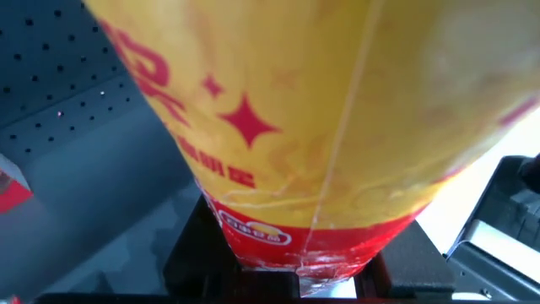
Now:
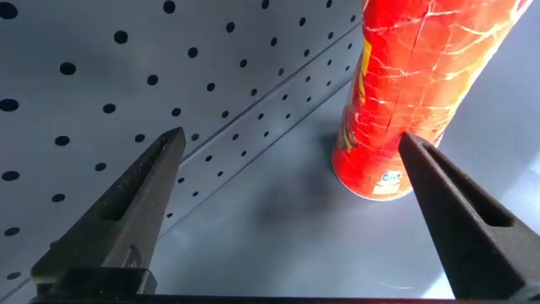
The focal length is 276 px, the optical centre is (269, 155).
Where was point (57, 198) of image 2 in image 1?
[59, 68]
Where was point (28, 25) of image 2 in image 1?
out of view
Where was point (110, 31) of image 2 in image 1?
out of view
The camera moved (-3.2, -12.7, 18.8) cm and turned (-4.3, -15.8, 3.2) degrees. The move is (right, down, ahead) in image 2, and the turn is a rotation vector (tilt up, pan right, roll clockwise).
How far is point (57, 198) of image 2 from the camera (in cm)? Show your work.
In image 1: (59, 68)
Lens distortion: small
With the camera's turn undone = (59, 68) rotated by (4.3, 15.8, -3.2) degrees = (153, 68)
Shift in y = 68 - 198 = -130 px
Pixels from centre = 68 - 155 = -87 px
Depth = (focal length * move down - pixels from centre * move ahead) / shift = (276 * (-12.7) - (-87) * 18.8) / (-130) = (-3505.2 - (-1635.6)) / (-130) = -1869.6 / (-130) = 14.4 cm
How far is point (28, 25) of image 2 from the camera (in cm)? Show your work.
In image 1: out of view, so can't triangulate
Depth: about 9.4 cm
